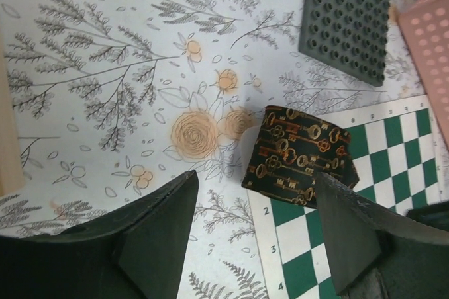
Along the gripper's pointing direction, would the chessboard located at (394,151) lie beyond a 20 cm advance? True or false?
False.
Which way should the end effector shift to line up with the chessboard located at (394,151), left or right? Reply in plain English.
For alignment with the chessboard located at (394,151), the direction of travel is right.
